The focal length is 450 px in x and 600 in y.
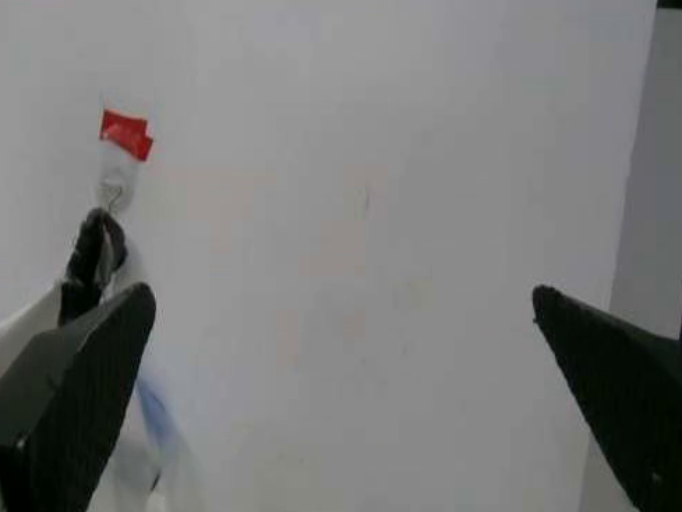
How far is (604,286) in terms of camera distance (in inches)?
17.89

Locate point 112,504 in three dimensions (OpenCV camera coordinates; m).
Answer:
(-0.203, 0.165, 0.371)

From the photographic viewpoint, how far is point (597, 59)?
1.570 feet

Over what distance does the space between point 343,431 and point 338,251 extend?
13.1 centimetres

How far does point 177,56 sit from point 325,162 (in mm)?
180

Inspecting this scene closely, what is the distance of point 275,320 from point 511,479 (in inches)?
9.82

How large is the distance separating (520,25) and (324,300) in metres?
0.286

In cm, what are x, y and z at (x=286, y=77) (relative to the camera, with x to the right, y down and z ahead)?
(-5.8, -13.7, 47.1)

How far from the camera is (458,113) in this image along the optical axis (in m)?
0.470

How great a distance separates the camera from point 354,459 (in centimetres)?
42.9

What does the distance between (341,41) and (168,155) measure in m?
0.199

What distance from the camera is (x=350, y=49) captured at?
475mm

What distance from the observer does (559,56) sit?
478mm

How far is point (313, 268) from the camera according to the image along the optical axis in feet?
1.474

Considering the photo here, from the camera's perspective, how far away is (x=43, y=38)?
46.9cm

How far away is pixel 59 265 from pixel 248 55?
0.258m

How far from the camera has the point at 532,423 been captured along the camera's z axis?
0.437 m

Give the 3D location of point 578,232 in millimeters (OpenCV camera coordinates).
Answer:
(226, -16, 459)
